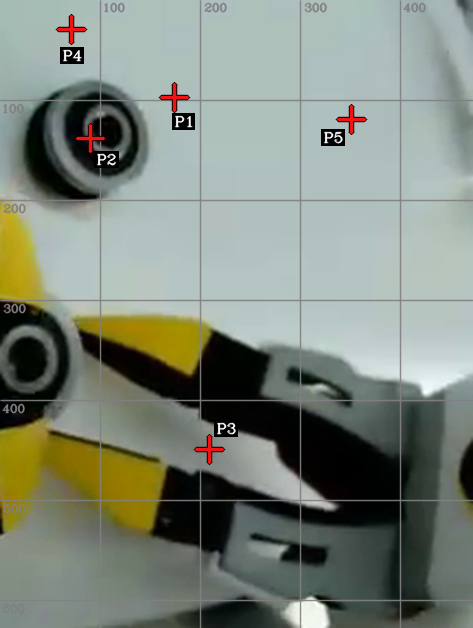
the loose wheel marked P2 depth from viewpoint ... 137 millimetres
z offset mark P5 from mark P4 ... 180 millimetres
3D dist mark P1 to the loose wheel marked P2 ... 73 millimetres
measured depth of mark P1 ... 194 millimetres
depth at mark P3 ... 205 millimetres
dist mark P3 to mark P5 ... 267 millimetres
